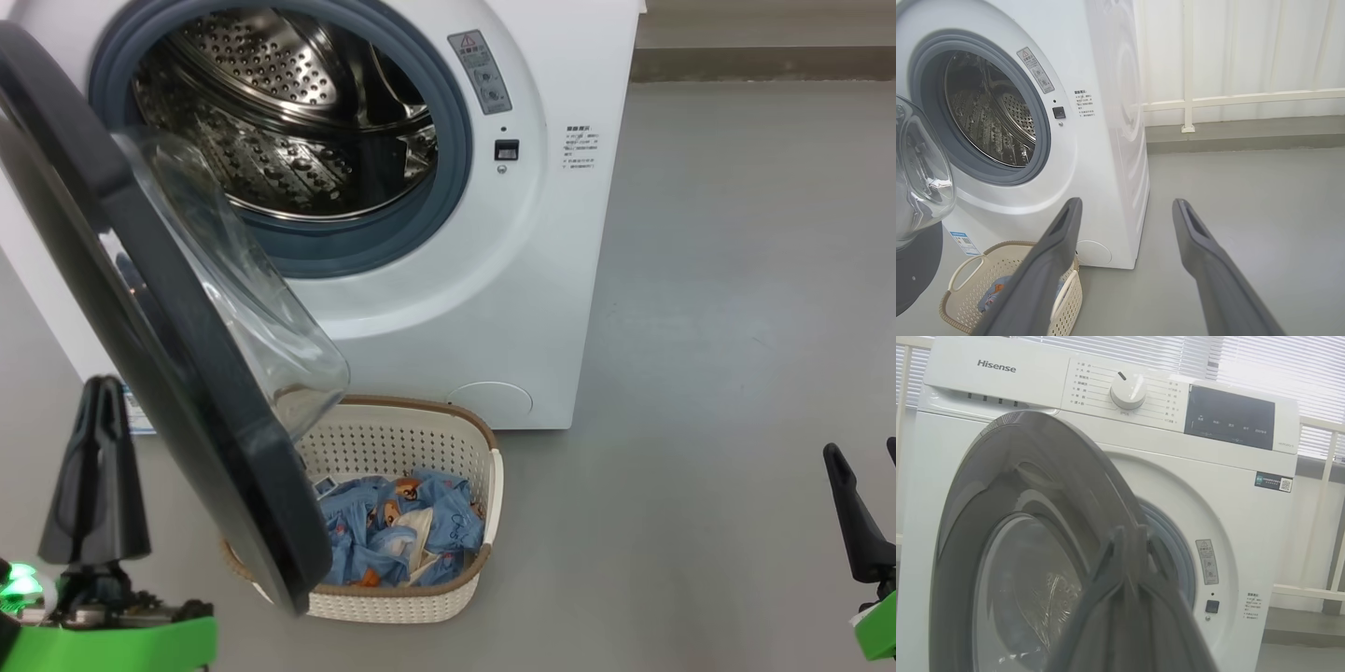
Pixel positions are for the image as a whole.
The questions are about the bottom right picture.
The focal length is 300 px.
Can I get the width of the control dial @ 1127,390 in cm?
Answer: The control dial @ 1127,390: about 5.2cm.
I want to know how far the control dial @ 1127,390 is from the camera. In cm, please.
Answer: About 45.0cm from the camera.
